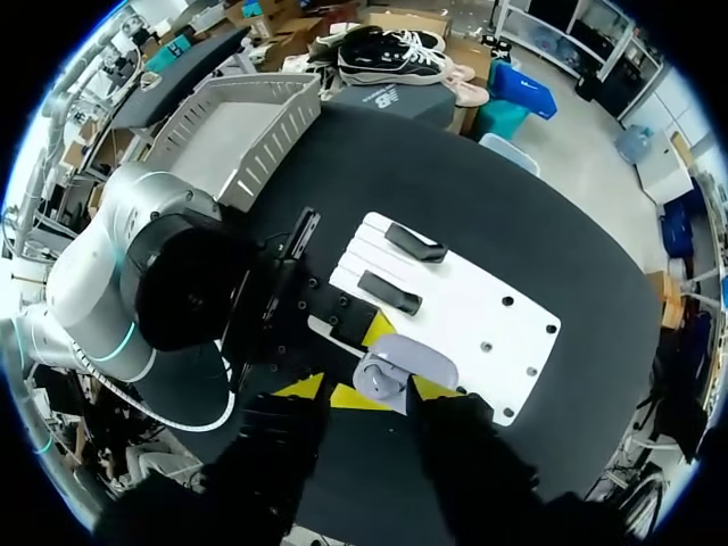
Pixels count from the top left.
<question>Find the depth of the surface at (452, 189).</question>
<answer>287 mm</answer>
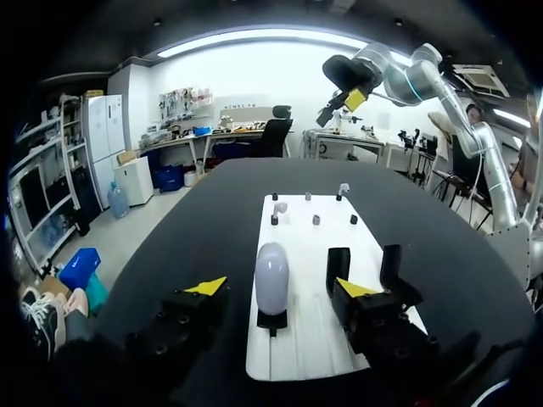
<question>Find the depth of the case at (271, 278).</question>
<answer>112 mm</answer>
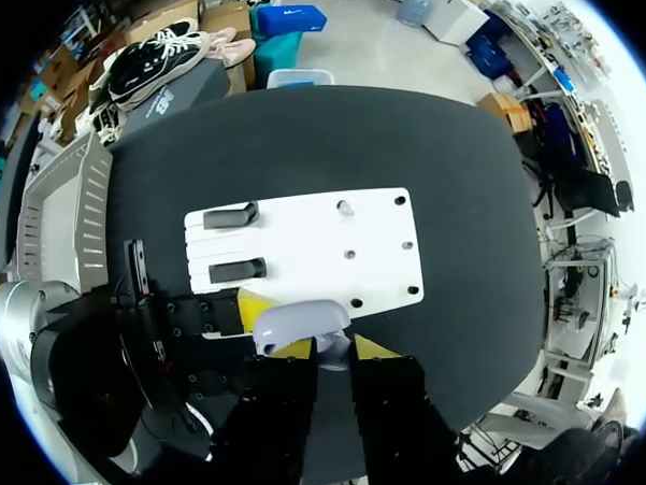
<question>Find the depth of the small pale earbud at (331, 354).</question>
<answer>120 mm</answer>
